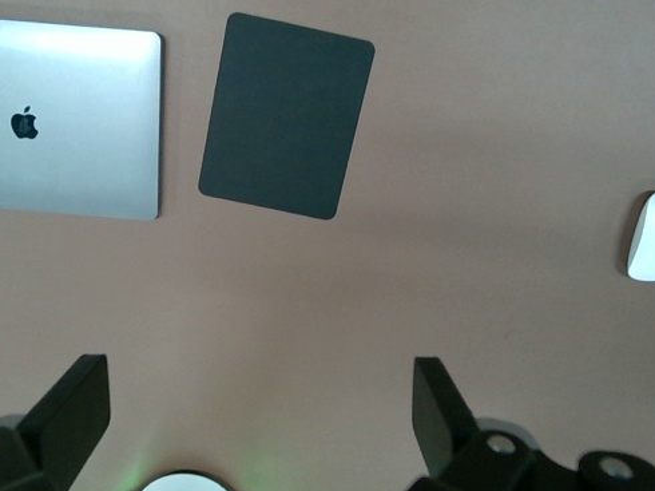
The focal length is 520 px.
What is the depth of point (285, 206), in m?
0.61
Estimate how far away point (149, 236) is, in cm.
61.7
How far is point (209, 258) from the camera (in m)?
0.62
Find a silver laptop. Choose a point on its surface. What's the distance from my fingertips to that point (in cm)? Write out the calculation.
Where the fingertips would meet: at (260, 383), depth ~ 16.4 cm
Silver laptop: at (26, 115), depth ~ 57.3 cm
Forward = object depth - fingertip depth = 57.3 - 16.4 = 40.9 cm
Right of the fingertips ~ -28.6 cm
Down from the fingertips ~ -14.2 cm
Total distance = sqrt(forward**2 + right**2 + down**2) = sqrt(40.9**2 + (-28.6)**2 + (-14.2)**2) = 51.9 cm
